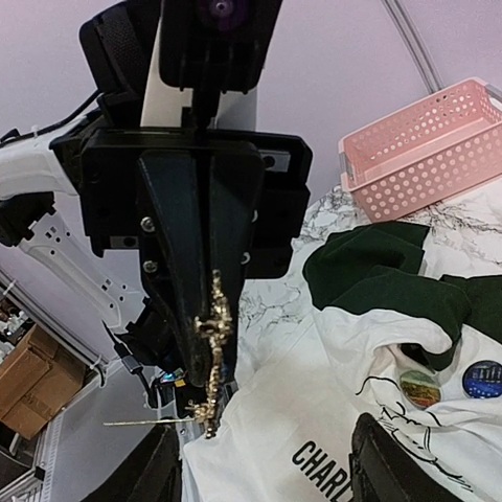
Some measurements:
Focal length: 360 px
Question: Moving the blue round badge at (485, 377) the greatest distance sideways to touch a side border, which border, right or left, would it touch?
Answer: Left

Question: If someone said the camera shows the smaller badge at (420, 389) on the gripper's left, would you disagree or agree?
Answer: Disagree

